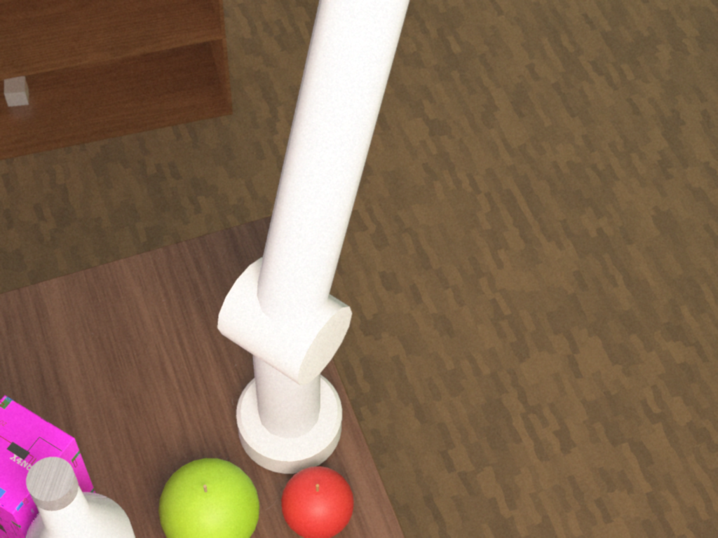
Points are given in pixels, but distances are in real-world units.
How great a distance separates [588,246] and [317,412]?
3.767ft

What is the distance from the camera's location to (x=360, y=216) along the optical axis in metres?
2.20

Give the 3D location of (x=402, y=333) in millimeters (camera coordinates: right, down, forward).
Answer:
(70, 104, 2081)

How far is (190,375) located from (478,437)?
874mm

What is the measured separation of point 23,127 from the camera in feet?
7.46

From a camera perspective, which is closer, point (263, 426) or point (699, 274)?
point (263, 426)

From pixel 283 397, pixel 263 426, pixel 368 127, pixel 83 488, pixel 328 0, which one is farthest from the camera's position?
pixel 263 426

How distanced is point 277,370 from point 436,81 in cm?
141.7

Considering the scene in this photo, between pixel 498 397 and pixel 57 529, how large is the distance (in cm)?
124.2

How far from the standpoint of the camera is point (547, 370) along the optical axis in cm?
205.2

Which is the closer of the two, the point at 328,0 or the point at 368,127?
the point at 328,0

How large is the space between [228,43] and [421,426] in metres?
0.84

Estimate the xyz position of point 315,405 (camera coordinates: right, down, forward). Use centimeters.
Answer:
(-3.7, 11.6, 110.7)

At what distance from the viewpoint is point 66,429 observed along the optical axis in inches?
45.95

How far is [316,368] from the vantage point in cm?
100.8

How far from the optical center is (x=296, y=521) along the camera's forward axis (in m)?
1.08

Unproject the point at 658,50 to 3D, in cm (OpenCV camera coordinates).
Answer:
(55.6, -40.6, 241.3)

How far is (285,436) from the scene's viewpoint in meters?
1.12

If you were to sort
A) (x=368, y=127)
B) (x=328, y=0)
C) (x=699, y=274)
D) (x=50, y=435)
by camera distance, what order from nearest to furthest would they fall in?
(x=328, y=0)
(x=368, y=127)
(x=50, y=435)
(x=699, y=274)

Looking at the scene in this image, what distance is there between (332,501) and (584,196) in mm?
1264

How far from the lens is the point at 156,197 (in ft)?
7.25

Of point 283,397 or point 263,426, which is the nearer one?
point 283,397

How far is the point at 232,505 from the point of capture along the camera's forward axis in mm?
1057
